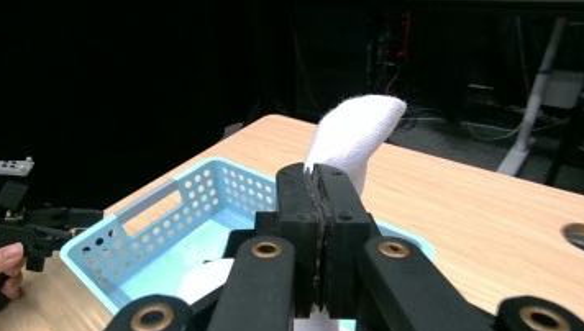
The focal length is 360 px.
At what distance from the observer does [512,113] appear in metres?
1.887

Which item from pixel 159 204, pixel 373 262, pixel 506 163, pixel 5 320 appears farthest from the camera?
pixel 506 163

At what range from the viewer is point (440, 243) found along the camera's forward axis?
0.417 meters

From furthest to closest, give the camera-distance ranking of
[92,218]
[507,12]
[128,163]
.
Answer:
[128,163], [507,12], [92,218]

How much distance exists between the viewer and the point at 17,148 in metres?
1.016

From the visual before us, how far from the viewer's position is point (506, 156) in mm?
1585

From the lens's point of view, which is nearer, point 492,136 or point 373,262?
point 373,262

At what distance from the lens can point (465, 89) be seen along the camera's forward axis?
5.341 ft

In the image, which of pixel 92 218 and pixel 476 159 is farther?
pixel 476 159

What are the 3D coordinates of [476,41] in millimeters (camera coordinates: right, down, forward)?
(767, -516, 1519)

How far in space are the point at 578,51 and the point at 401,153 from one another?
4.563 feet

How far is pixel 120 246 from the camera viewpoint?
38.1cm

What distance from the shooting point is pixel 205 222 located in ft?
1.548

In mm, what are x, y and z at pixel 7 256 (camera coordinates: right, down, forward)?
(-277, 89, 330)

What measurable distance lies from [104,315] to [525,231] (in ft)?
1.579

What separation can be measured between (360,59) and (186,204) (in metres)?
1.296

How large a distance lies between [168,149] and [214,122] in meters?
0.289

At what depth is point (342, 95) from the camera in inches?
65.91

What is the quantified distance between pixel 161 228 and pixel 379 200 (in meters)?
0.286

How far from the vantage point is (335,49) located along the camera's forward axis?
1.560 metres

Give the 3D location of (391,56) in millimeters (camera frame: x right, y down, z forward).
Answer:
(546, -603, 2001)

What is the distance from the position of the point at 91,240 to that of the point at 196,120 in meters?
1.314

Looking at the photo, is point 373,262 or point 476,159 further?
point 476,159
